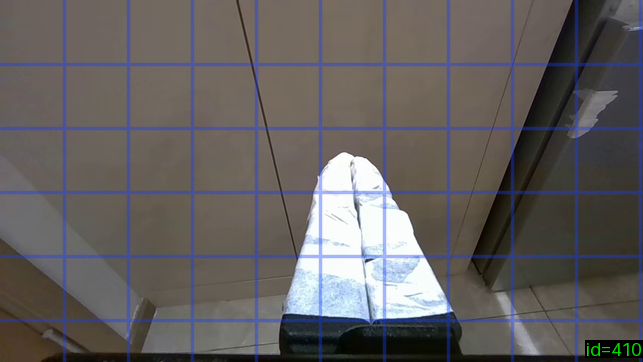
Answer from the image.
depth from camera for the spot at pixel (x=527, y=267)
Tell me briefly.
Depth: 89 cm.

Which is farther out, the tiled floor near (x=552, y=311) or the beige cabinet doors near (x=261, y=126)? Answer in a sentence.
The more distant is the tiled floor.

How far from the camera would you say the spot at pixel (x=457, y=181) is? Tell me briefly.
About 77 cm from the camera.

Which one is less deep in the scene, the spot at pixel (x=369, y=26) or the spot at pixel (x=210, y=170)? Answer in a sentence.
The spot at pixel (x=369, y=26) is nearer the lens.

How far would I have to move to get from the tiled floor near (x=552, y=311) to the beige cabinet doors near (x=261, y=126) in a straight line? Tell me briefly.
Straight line: 95 cm.

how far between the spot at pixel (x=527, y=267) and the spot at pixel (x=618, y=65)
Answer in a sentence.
The distance is about 58 cm.

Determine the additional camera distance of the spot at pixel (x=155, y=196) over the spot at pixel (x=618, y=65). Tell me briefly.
24 cm farther.

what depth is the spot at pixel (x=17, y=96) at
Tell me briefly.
Maybe 56 cm.

